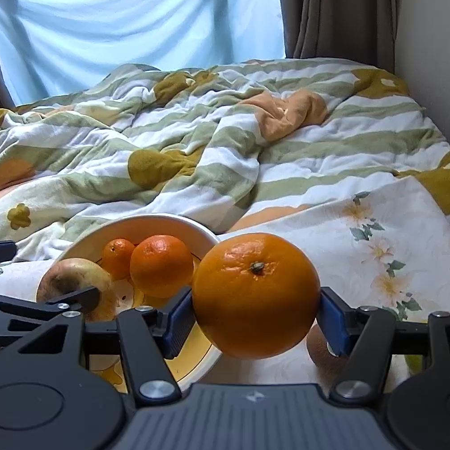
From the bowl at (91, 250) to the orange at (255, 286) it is 25.7 cm.
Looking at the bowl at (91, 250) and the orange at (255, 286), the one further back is the bowl.
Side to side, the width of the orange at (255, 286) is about 4.7 cm.
